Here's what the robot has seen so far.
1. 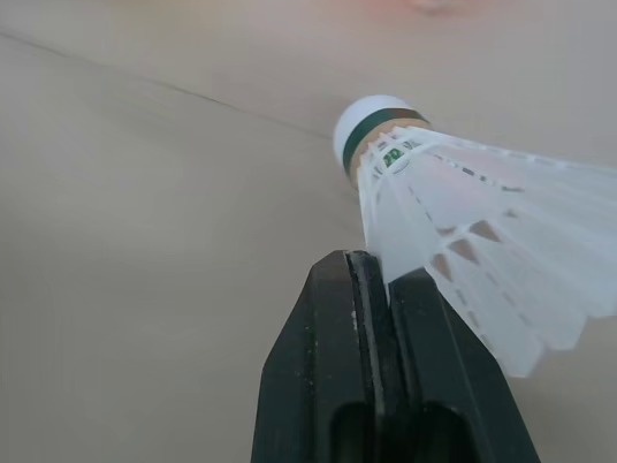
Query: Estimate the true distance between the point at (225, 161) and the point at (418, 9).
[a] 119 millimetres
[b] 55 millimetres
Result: [a]
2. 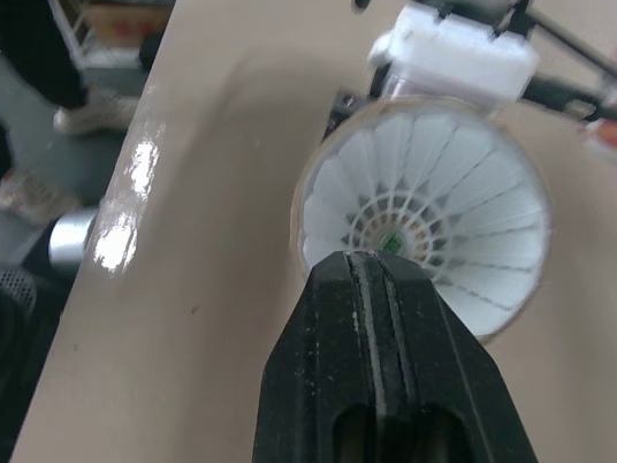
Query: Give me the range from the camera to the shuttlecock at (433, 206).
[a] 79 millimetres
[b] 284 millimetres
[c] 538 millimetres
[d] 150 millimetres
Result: [d]
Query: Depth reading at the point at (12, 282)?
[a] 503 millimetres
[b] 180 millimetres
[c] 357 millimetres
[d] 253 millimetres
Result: [c]
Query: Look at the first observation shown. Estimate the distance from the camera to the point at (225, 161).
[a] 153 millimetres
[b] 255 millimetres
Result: [a]
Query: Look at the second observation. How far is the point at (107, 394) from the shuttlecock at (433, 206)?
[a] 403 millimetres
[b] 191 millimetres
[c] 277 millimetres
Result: [b]
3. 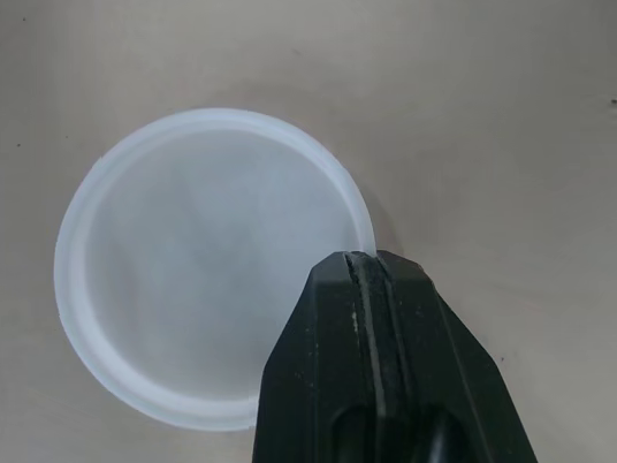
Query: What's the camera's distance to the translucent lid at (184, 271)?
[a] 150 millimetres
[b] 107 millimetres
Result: [b]
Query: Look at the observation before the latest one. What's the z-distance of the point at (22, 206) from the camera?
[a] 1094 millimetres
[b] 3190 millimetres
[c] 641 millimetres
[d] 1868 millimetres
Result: [a]
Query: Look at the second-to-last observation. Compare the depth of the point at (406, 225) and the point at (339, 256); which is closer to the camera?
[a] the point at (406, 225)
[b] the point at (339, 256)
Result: [b]
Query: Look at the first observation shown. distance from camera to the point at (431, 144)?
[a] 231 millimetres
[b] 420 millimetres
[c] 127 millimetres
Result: [c]
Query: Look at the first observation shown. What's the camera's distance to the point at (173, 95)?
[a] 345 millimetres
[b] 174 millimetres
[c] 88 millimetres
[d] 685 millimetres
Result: [b]
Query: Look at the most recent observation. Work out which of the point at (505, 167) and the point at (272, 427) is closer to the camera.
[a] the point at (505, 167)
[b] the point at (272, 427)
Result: [b]
